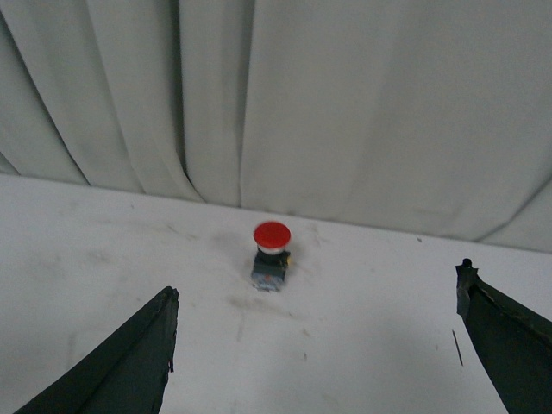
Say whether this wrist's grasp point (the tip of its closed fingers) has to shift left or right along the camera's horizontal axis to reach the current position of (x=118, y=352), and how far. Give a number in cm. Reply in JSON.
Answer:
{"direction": "left", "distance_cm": 4.1}

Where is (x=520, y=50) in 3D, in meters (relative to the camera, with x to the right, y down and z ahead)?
(0.206, -0.136, 0.287)

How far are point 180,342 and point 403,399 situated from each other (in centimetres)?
21.4

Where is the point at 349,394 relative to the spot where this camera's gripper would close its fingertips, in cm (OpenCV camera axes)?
(5.8, 14.3, 20.7)

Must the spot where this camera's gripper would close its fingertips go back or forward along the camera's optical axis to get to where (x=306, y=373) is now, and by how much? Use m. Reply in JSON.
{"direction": "forward", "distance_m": 0.219}

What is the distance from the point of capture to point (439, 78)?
31.5cm

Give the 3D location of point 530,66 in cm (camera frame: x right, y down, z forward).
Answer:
(22.0, -12.5, 29.5)

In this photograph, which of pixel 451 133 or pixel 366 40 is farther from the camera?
pixel 451 133

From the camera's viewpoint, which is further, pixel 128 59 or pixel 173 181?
pixel 173 181

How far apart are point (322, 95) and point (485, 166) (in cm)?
19.7

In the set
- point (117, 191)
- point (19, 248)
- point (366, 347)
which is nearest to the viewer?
point (366, 347)

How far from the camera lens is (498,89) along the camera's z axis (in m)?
0.31

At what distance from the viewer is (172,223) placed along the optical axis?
466 millimetres

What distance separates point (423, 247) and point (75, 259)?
17.37 inches

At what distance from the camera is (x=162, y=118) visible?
0.38 meters

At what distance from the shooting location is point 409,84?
32.3 centimetres

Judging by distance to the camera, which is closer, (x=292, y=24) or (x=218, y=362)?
(x=292, y=24)

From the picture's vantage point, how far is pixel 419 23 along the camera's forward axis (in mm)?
287

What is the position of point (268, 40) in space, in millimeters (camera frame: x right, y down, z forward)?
(-7, -152, 303)

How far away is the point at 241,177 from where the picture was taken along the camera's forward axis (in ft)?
1.45

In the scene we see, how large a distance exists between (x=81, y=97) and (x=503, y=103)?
446 millimetres

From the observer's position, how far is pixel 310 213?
477 millimetres

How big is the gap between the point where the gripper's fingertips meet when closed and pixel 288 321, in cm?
27.7

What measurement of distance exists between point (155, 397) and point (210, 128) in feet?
1.11

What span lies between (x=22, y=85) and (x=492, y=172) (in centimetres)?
54.6

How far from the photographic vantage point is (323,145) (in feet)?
1.26

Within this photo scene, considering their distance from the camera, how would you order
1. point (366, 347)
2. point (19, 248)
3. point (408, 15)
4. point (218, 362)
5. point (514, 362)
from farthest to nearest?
point (19, 248)
point (366, 347)
point (218, 362)
point (408, 15)
point (514, 362)
